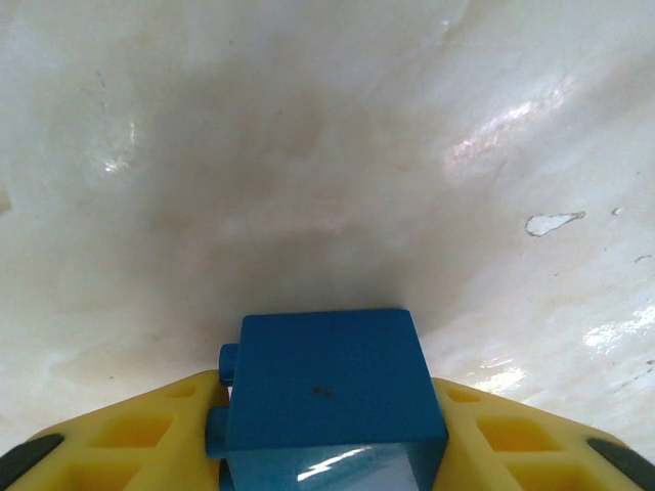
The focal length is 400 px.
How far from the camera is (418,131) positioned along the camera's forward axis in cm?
7.0

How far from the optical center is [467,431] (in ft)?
0.218

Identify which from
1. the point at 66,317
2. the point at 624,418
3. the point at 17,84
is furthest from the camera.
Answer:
the point at 624,418

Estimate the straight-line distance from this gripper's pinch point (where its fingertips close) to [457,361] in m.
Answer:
0.039

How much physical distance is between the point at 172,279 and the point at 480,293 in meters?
0.069

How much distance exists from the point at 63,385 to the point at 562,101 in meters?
0.127

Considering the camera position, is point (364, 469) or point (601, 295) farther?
point (601, 295)

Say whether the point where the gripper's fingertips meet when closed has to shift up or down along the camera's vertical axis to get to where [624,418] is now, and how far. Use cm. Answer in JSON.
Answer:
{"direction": "down", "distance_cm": 2.2}

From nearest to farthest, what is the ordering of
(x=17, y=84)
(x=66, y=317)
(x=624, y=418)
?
(x=17, y=84) → (x=66, y=317) → (x=624, y=418)

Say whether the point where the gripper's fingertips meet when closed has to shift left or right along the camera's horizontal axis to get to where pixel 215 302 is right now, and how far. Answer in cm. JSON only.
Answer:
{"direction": "left", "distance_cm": 2.4}

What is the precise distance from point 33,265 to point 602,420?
0.551ft

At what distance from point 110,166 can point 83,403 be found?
2.83 inches

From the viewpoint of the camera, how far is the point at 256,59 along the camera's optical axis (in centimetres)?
6.2

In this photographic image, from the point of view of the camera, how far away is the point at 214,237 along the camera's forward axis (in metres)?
0.080

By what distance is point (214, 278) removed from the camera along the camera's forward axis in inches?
3.36

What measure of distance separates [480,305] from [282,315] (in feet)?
0.154

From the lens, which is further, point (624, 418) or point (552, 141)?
point (624, 418)

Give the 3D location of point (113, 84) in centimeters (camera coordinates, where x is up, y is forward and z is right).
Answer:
(2.6, 6.2, -3.2)

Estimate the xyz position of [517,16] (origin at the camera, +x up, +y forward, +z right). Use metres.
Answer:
(0.035, 0.061, 0.030)

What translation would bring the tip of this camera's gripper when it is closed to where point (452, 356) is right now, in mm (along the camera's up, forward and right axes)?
(6, 13, 34)

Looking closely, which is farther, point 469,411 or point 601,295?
point 601,295

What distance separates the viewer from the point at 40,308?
8.7 centimetres

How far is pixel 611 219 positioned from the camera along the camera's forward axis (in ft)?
0.277

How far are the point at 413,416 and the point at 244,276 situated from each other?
0.142 ft

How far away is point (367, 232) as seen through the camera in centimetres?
8.2

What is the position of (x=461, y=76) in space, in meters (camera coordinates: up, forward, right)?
(0.028, 0.065, 0.023)

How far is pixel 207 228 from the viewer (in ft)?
0.257
